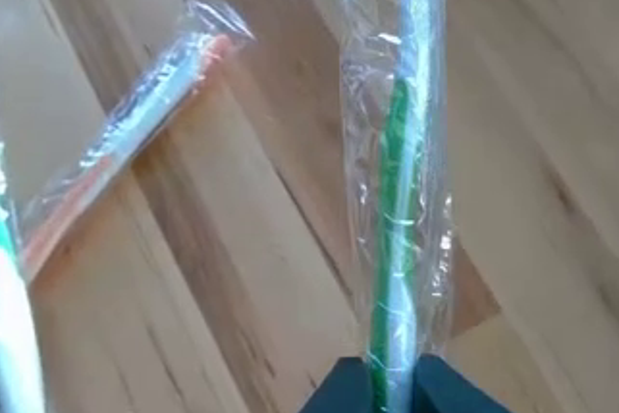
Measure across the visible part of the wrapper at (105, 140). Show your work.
Real size ≈ 11.0 cm
Edges: (23, 231), (228, 5)
Size in the image = √((228 - 23)² + (231 - 5)²) = 305 px
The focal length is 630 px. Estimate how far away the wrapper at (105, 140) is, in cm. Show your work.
Distance from the camera = focal length · real size / size in the image = 630 · 11.0 / 305 = 22.7 cm
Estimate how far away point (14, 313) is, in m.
0.182
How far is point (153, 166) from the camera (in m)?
0.215
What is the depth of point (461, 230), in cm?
21.1
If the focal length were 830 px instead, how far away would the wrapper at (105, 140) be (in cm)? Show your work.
Distance from the camera = focal length · real size / size in the image = 830 · 11.0 / 305 = 29.9 cm
